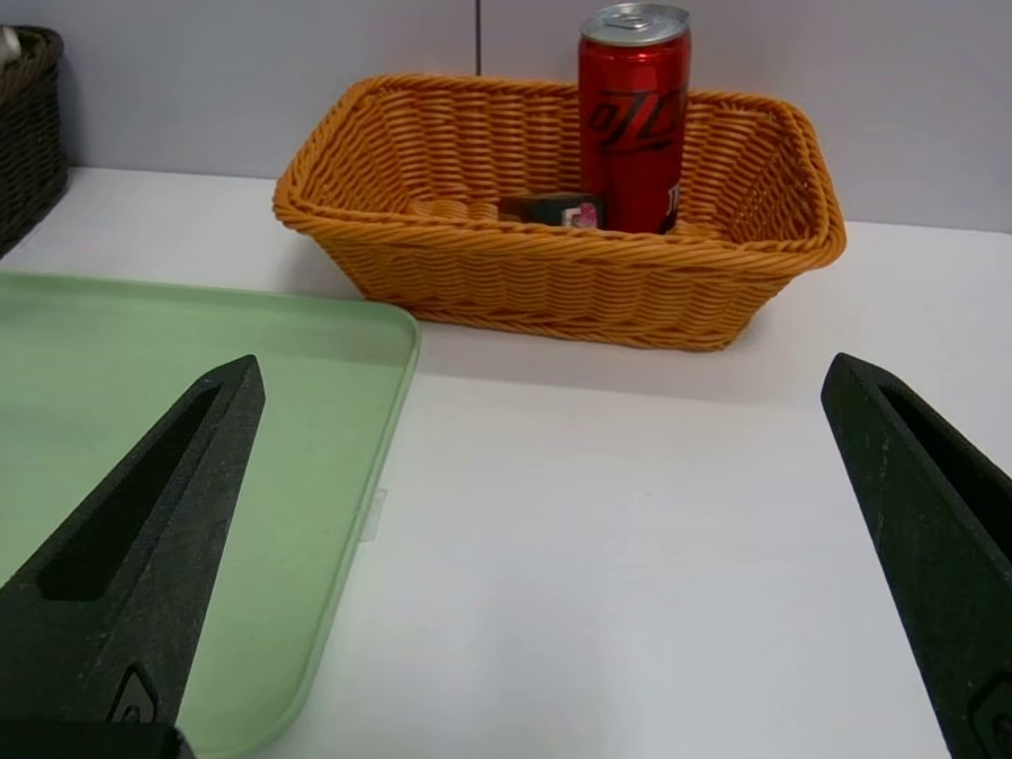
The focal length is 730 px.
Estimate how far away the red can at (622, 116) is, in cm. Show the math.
True size ≈ 5.2 cm
Opposite edges: (580, 114), (682, 119)
Size in pixels = √((682 - 580)² + (119 - 114)²) = 102 px
Distance from the camera = focal length · true size / size in pixels = 730 · 5.2 / 102 = 37.2 cm
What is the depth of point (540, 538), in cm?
33.2
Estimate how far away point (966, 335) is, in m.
0.440
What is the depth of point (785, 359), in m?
0.423
